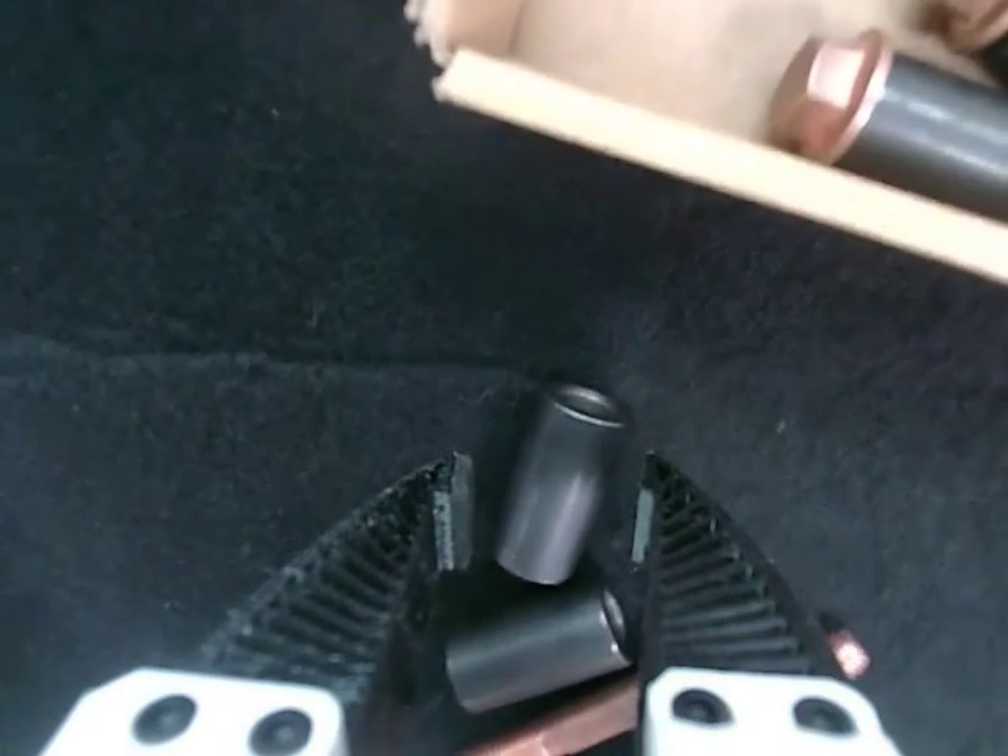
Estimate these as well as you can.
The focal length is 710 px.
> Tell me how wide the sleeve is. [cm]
1.8 cm
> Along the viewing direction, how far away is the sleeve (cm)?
13.2 cm
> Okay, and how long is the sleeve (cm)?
3.8 cm
